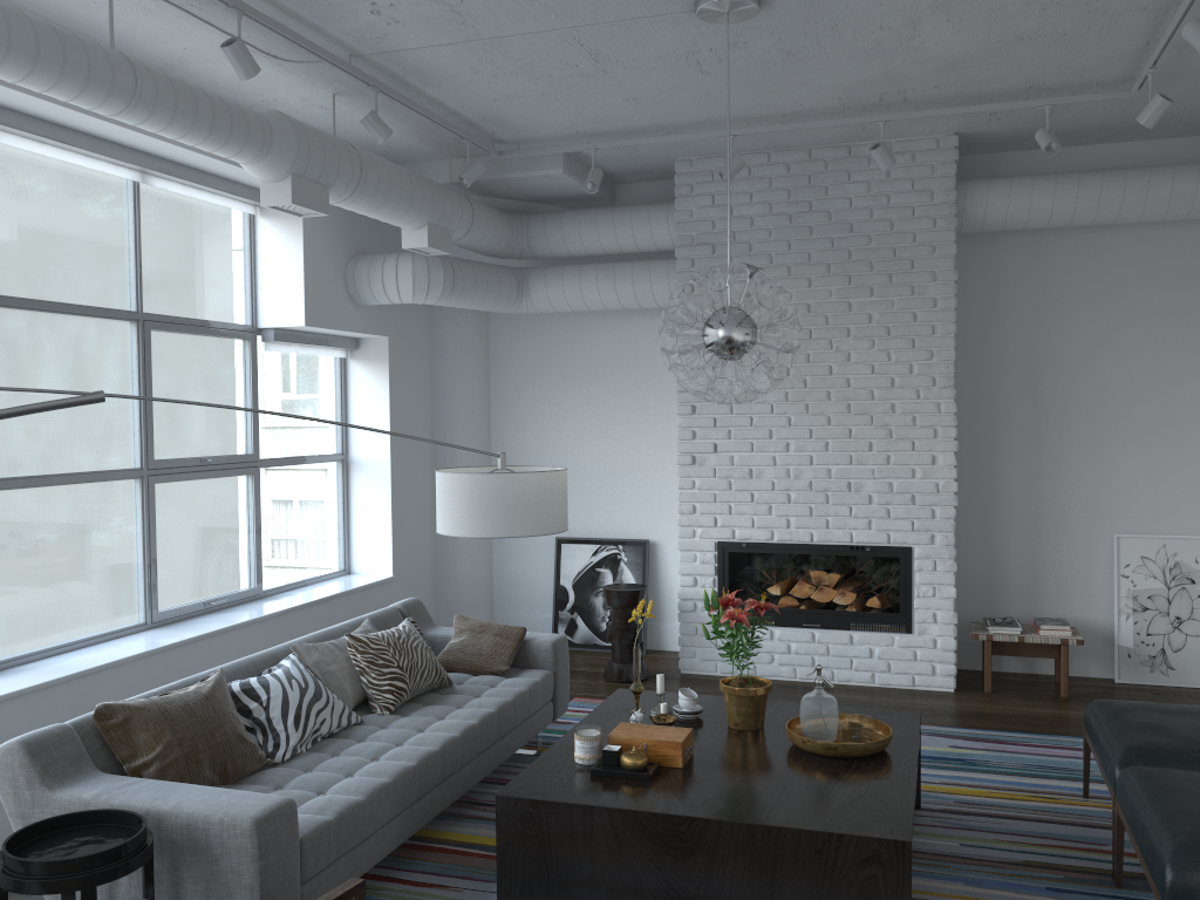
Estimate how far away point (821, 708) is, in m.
3.832
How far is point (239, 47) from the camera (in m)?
3.779
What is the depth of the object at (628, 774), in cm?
359.5
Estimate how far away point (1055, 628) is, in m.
6.081
